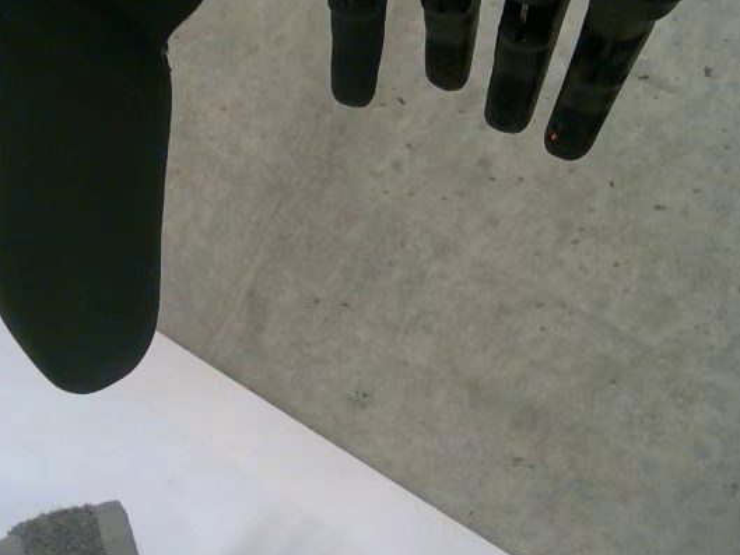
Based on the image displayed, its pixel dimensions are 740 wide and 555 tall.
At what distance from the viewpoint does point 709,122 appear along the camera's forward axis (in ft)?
2.014

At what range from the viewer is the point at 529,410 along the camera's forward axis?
67.5cm

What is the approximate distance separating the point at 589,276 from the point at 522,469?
247mm

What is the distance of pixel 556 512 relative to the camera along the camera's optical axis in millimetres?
677

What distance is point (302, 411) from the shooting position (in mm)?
731

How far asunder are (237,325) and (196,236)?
134 mm

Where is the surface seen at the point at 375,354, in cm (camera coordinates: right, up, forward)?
(0.7, -9.8, 70.9)

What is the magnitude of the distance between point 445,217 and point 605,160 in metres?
0.190

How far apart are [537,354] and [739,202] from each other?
271mm

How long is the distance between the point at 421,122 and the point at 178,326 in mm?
429

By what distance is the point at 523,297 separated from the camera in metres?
0.669

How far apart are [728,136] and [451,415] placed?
0.442m

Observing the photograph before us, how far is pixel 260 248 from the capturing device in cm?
73.1

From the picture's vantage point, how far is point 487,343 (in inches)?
26.79

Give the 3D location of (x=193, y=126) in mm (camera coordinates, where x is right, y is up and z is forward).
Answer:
(-241, 207, 740)

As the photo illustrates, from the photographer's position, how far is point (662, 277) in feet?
2.084

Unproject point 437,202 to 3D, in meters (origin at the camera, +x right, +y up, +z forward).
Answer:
(0.082, 0.093, 0.682)

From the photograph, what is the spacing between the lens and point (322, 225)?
2.338ft
